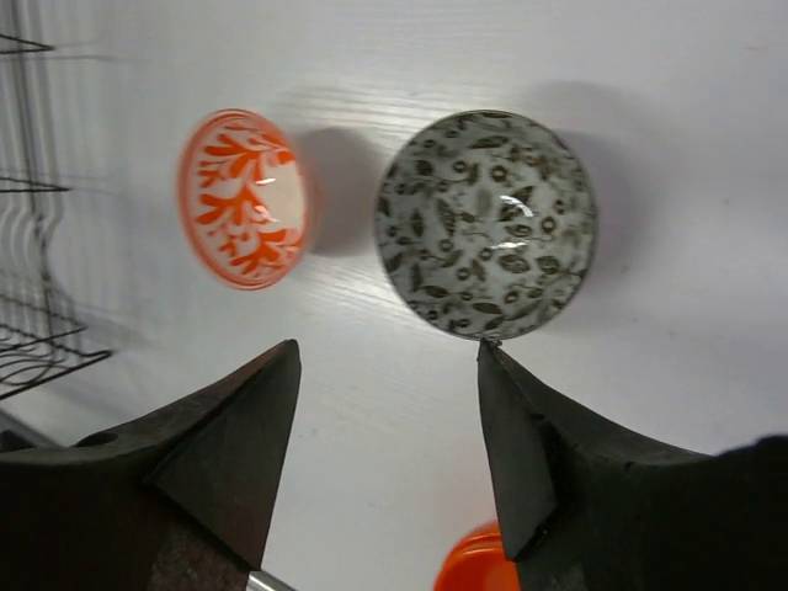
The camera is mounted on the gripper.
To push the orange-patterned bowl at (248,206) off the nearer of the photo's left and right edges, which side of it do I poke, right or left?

Right

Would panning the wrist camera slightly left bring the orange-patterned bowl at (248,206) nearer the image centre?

Yes

